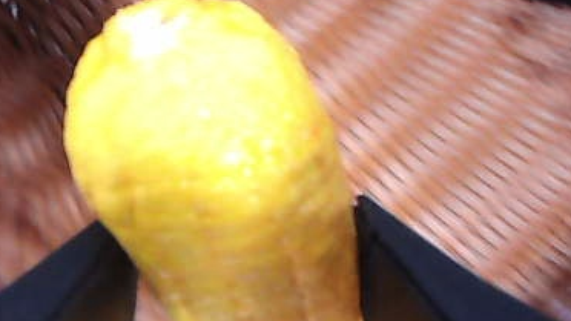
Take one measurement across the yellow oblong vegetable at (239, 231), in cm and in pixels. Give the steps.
Actual size ≈ 3.5 cm
Edge pixels: (133, 260), (351, 201)
Apparent size = sqrt((351 - 133)^2 + (260 - 201)^2) = 226 px
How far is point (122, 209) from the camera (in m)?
0.095
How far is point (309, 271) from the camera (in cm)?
10.4
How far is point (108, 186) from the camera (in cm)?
9.5
